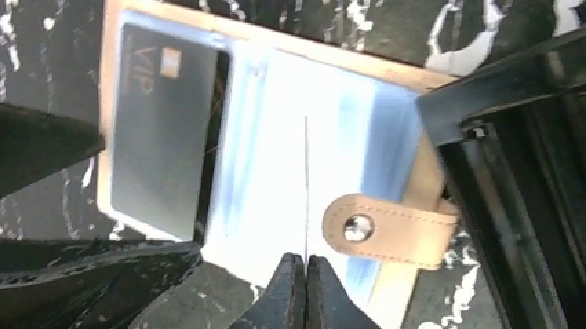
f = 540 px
Q: How far does the black VIP credit card at pixel (x=173, y=79) lie from the point of view of this shot?
A: 22.0 centimetres
Q: Work out how long the black VIP credit card at pixel (x=173, y=79) is.
A: 8.4 centimetres
